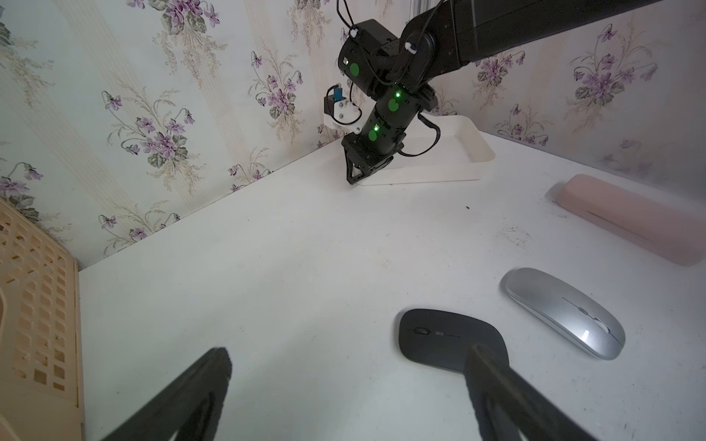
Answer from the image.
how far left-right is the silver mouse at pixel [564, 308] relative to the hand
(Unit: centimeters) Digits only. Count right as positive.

24.5

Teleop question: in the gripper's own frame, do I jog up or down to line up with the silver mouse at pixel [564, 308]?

down

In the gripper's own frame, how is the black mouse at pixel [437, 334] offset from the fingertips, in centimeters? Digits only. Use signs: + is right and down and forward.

9.6, 14.0, 12.4

